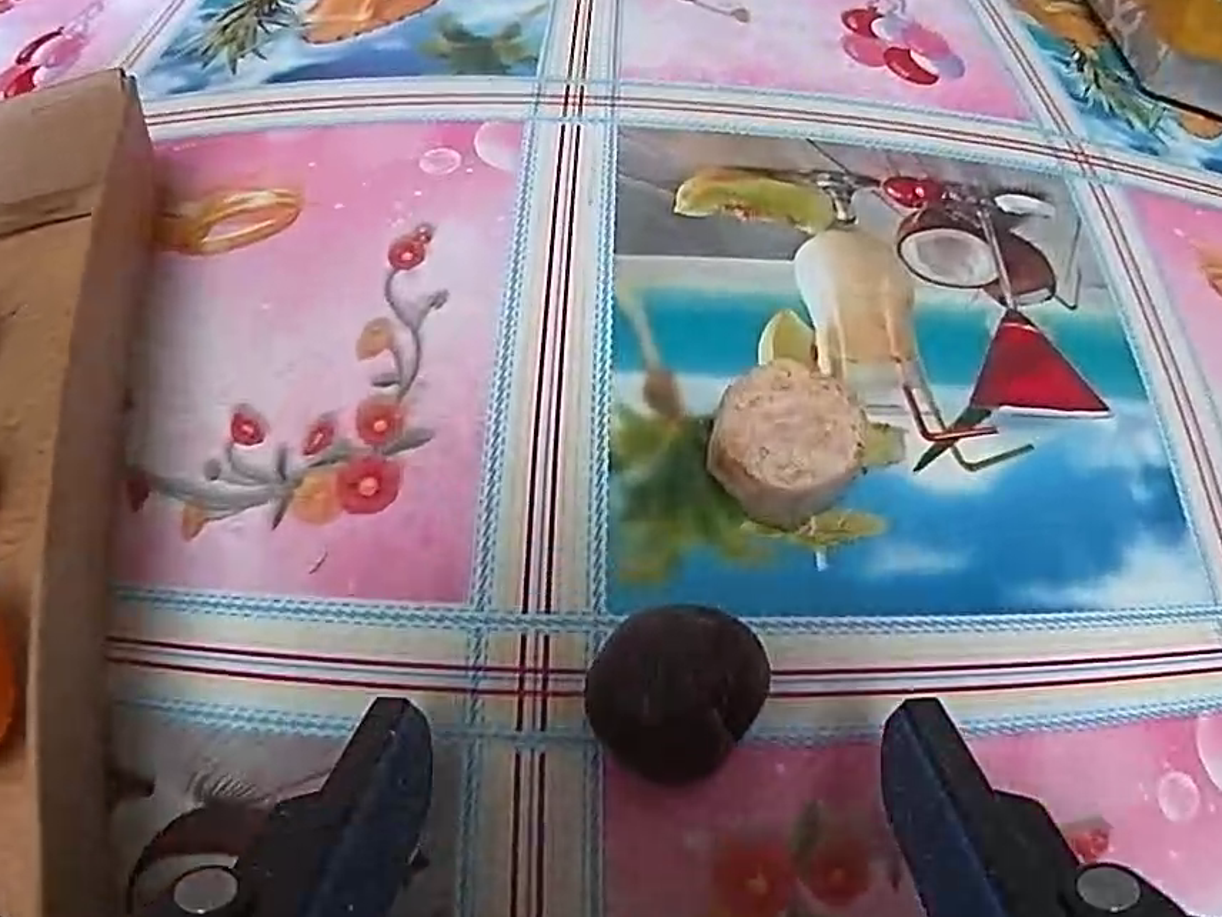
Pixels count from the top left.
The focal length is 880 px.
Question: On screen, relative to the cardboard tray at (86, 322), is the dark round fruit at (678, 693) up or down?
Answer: Down.

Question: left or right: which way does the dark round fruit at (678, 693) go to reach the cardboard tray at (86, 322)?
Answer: Left.

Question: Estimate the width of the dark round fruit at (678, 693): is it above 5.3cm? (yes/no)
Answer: No.

